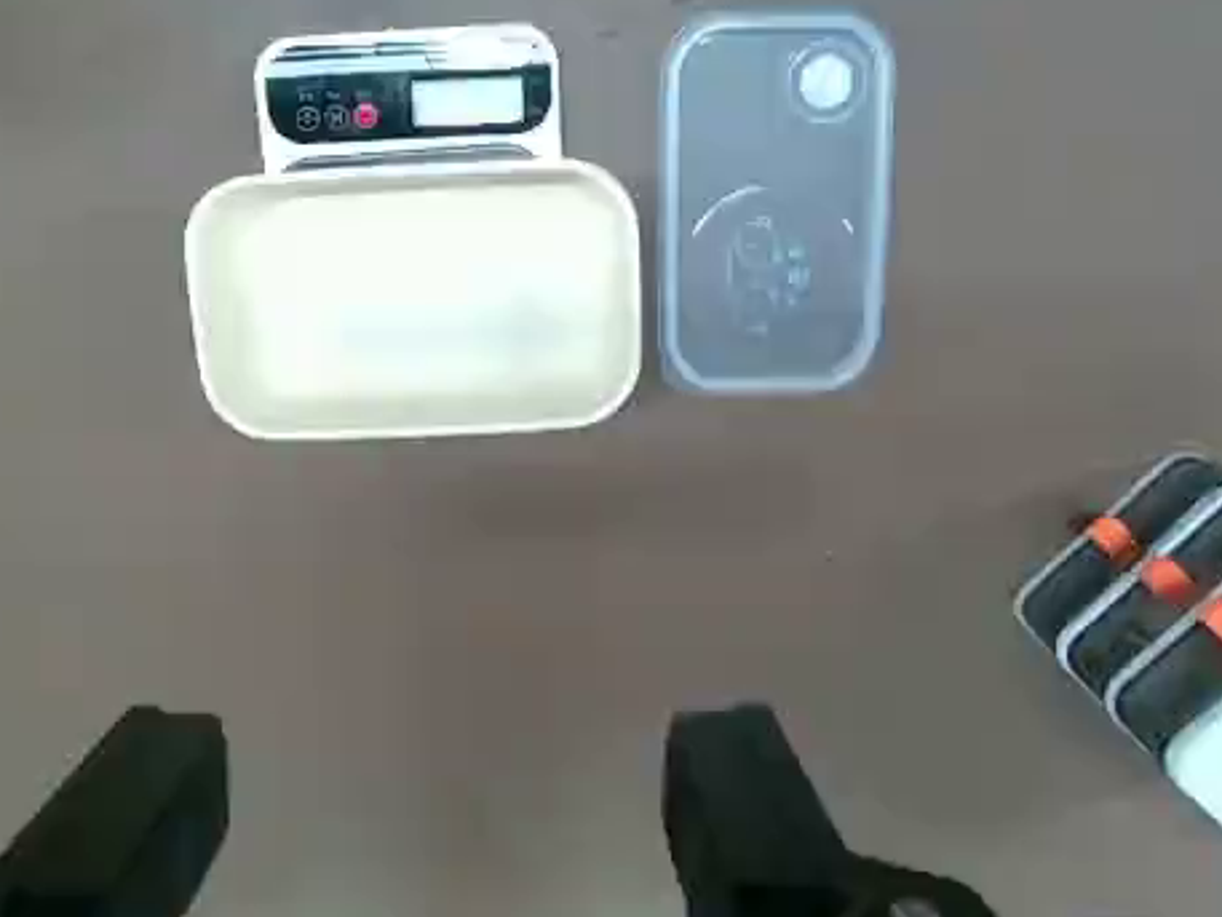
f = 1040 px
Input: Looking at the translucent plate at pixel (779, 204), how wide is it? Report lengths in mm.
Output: I'd say 118 mm.
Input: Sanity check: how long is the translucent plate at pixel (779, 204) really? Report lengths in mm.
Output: About 192 mm, I think.
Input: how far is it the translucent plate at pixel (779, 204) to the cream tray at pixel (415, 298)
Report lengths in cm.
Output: It comes to 19.2 cm.
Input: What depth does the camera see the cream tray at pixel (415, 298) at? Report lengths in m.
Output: Somewhere near 0.503 m.
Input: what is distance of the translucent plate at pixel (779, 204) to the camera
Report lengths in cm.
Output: 53.0 cm or so.
